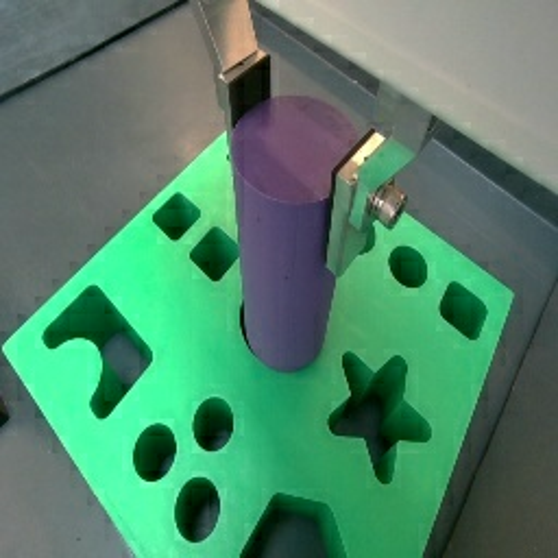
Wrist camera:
How far off is the green block at pixel 142,273 from whoever took this picture? Answer in meters. Answer: 0.216m.
is the surface at 46,129 nearer to camera compared to the cylinder at pixel 280,240
(Y/N) Answer: N.
Estimate the real-world distance between the surface at 83,417 and the surface at 192,330. Answer in meters. Answer: 0.065m.
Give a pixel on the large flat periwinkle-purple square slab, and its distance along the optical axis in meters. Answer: Not in view.
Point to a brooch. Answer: Can't see any brooch.
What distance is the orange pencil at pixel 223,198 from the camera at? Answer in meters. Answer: Not visible.
